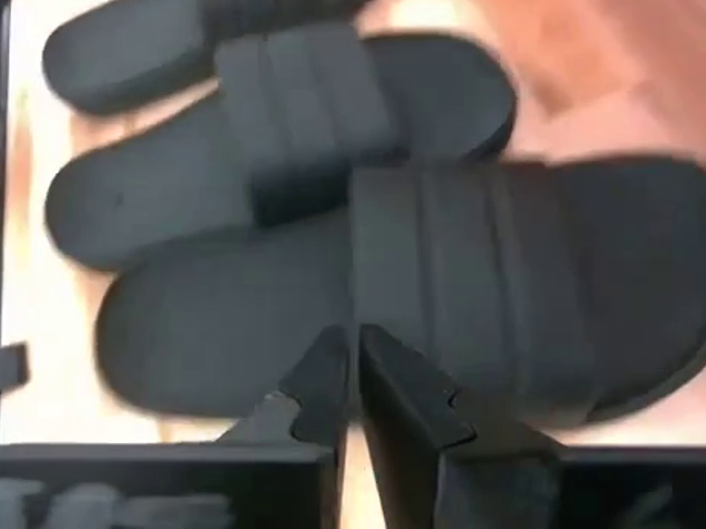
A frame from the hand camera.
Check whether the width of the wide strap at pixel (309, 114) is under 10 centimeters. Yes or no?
Yes
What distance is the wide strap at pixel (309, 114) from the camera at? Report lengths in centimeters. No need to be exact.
I'd say 20 centimeters.
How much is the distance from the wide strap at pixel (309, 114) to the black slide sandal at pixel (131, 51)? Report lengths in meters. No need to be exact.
The distance is about 0.16 meters.
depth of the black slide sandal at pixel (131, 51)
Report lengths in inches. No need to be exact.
That's 12 inches.
